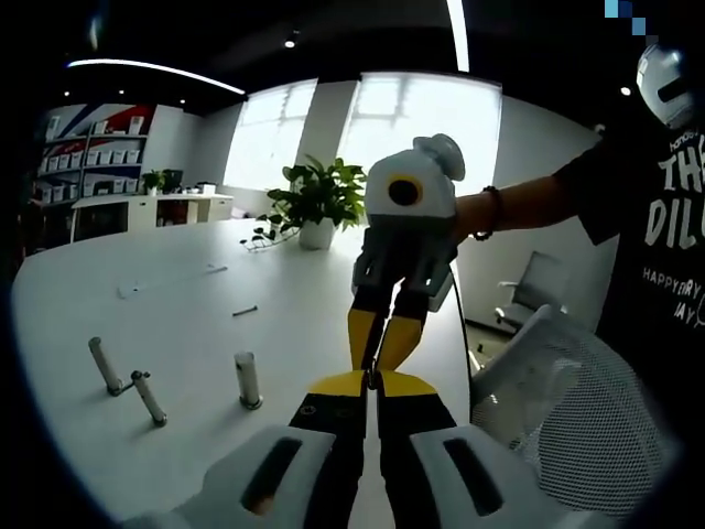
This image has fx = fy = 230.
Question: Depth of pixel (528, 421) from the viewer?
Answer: 0.6 feet

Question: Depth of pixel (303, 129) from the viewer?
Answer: 8.8 feet

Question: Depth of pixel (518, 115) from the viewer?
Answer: 5.7 feet

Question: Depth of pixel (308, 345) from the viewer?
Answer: 1.0 feet

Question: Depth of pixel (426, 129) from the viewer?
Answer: 7.1 feet

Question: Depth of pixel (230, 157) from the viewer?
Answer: 11.2 feet

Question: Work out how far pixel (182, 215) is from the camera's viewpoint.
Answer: 9.0 feet

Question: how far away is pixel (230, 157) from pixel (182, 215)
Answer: 4.8 feet

